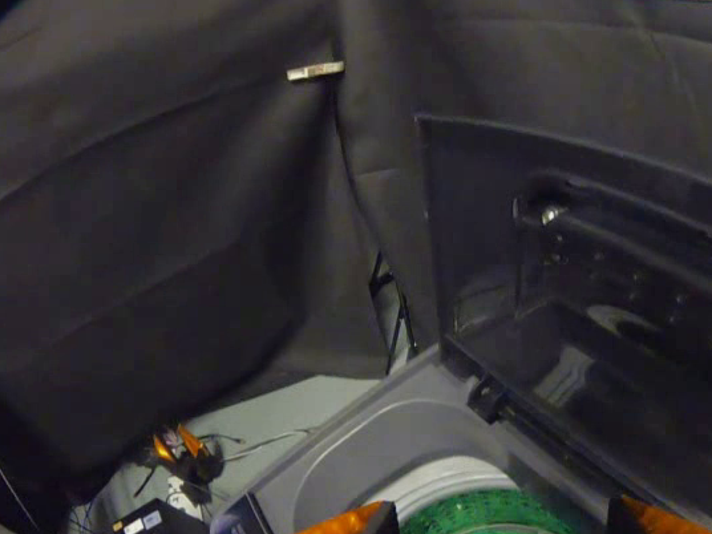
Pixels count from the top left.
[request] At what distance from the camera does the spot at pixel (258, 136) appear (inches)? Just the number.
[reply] 32.7
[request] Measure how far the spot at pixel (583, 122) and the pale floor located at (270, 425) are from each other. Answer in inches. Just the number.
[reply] 40.2
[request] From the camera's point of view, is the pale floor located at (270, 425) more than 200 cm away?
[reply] nope
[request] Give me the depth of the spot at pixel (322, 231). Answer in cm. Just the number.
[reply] 100.5
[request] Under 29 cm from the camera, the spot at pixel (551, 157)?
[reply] yep
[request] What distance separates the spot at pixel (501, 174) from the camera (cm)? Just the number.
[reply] 19.0
